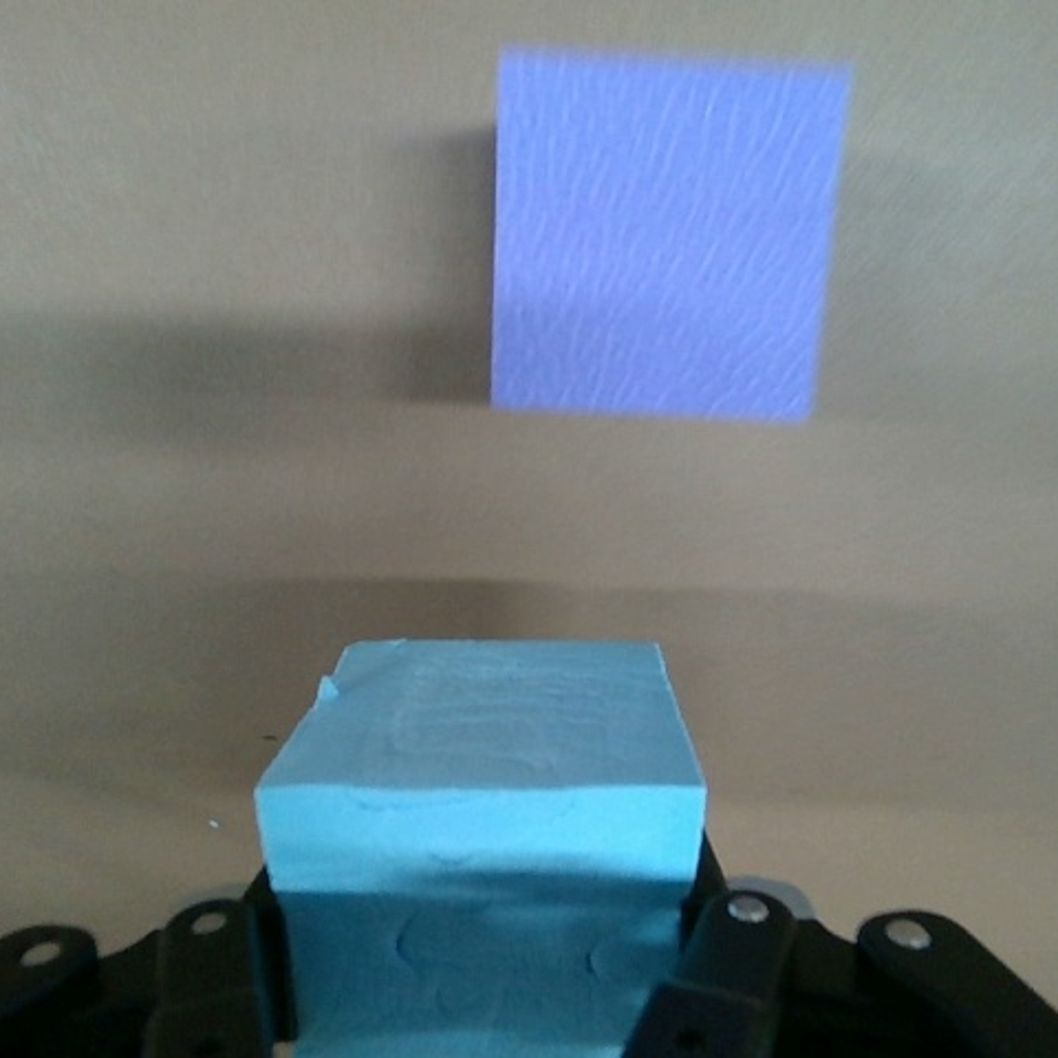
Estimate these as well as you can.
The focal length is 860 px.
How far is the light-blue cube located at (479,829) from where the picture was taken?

12.0 centimeters.

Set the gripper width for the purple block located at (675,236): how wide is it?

5.5 centimeters.

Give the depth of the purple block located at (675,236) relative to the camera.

14.1 centimeters.

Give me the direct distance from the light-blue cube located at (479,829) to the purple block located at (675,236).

9.8 centimeters.

